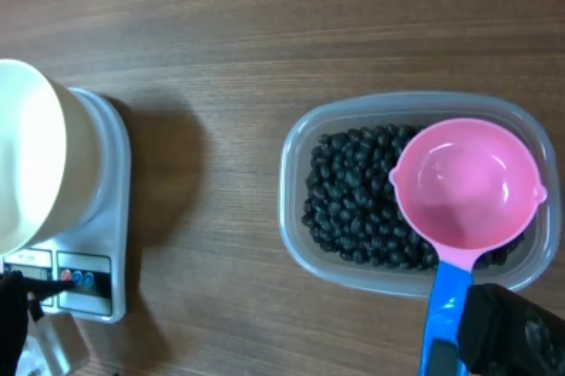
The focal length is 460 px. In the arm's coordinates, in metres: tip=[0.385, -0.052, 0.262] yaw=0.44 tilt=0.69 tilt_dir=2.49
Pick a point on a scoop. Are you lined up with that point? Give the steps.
Scoop: at (463, 177)
Going straight down, the gripper lands at: (375, 246)
Error right in the image ≈ 0.054 m
Error up in the image ≈ 0.041 m
Image right, in the arm's axes = (cos(yaw), sin(yaw)) = (cos(0.44), sin(0.44)) = (0.905, 0.426)
Image up, in the arm's axes = (-sin(yaw), cos(yaw)) = (-0.426, 0.905)
Move = error right × image right + error up × image up = 0.054 × (0.905, 0.426) + 0.041 × (-0.426, 0.905) = (0.031, 0.060) m
Target = tip + move = (0.385, -0.052) + (0.031, 0.060) = (0.416, 0.008) m
Length of the move = √(0.031² + 0.060²) = 0.068 m
Lined up (within 0.02 m)? 0.068 ≥ 0.02, so no
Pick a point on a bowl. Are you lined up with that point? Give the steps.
Bowl: at (419, 108)
Going straight down, the gripper lands at: (375, 246)
Error right in the image ≈ 0.031 m
Error up in the image ≈ 0.084 m
Image right, in the arm's axes = (cos(yaw), sin(yaw)) = (cos(0.44), sin(0.44)) = (0.905, 0.426)
Image up, in the arm's axes = (-sin(yaw), cos(yaw)) = (-0.426, 0.905)
Move = error right × image right + error up × image up = 0.031 × (0.905, 0.426) + 0.084 × (-0.426, 0.905) = (-0.008, 0.089) m
Target = tip + move = (0.385, -0.052) + (-0.008, 0.089) = (0.377, 0.037) m
Length of the move = √((-0.008)² + 0.089²) = 0.089 m
Lined up (within 0.02 m)? 0.089 ≥ 0.02, so no
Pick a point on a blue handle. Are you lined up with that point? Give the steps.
Blue handle: at (444, 371)
Going straight down, the gripper lands at: (375, 246)
Error right in the image ≈ 0.037 m
Error up in the image ≈ -0.065 m
Image right, in the arm's axes = (cos(yaw), sin(yaw)) = (cos(0.44), sin(0.44)) = (0.905, 0.426)
Image up, in the arm's axes = (-sin(yaw), cos(yaw)) = (-0.426, 0.905)
Move = error right × image right + error up × image up = 0.037 × (0.905, 0.426) + (-0.065) × (-0.426, 0.905) = (0.061, -0.043) m
Target = tip + move = (0.385, -0.052) + (0.061, -0.043) = (0.446, -0.095) m
Length of the move = √(0.061² + (-0.043)²) = 0.075 m
Lined up (within 0.02 m)? 0.075 ≥ 0.02, so no
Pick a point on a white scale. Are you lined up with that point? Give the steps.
White scale: at (80, 257)
Going straight down, the gripper lands at: (375, 246)
Error right in the image ≈ -0.275 m
Error up in the image ≈ -0.020 m
Image right, in the arm's axes = (cos(yaw), sin(yaw)) = (cos(0.44), sin(0.44)) = (0.905, 0.426)
Image up, in the arm's axes = (-sin(yaw), cos(yaw)) = (-0.426, 0.905)
Move = error right × image right + error up × image up = -0.275 × (0.905, 0.426) + (-0.020) × (-0.426, 0.905) = (-0.240, -0.135) m
Target = tip + move = (0.385, -0.052) + (-0.240, -0.135) = (0.145, -0.187) m
Length of the move = √((-0.240)² + (-0.135)²) = 0.275 m
Lined up (within 0.02 m)? 0.275 ≥ 0.02, so no
